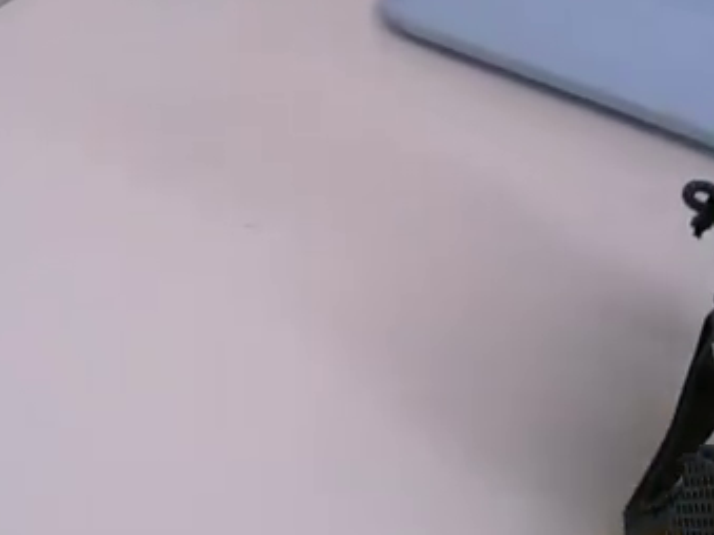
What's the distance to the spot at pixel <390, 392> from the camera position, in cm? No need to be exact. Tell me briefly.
Along the camera's viewing axis, the spot at pixel <390, 392> is 32 cm out.
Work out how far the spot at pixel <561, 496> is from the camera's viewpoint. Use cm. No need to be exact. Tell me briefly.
From the viewpoint of this photo, the spot at pixel <561, 496> is 31 cm away.
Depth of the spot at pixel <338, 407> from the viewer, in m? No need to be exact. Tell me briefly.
The camera sees the spot at pixel <338, 407> at a depth of 0.32 m.
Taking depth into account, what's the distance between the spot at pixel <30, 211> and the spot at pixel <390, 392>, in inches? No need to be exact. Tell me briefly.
Going straight from the spot at pixel <30, 211> to the spot at pixel <390, 392> covers 7 in.
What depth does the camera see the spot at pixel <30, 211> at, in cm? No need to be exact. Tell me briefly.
In this image, the depth of the spot at pixel <30, 211> is roughly 35 cm.
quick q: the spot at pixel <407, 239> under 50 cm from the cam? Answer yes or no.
yes
